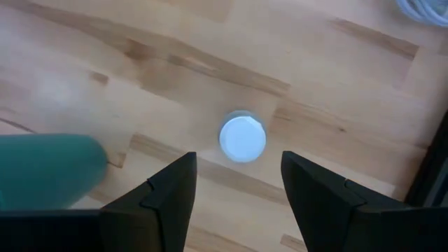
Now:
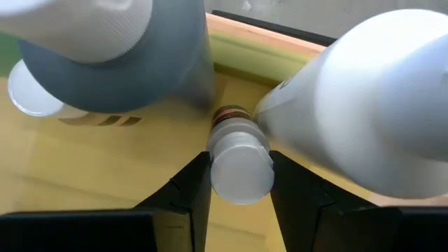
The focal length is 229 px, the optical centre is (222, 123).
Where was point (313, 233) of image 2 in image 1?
on the gripper
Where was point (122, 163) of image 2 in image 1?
out of view
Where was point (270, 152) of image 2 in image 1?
on the gripper
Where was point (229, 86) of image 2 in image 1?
out of view
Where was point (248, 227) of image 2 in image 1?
out of view
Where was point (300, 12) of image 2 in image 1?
out of view
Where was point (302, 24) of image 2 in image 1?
out of view
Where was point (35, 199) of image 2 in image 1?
out of view
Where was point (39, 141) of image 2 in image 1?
out of view
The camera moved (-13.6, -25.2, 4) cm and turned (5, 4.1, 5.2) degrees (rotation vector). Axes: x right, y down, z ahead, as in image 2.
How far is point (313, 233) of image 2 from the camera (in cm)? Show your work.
Match in image 1: it moves with the camera, so can't triangulate
Depth ~ 6.3 cm
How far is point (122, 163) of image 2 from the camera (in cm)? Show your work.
Match in image 1: out of view, so can't triangulate
Depth ~ 19.0 cm
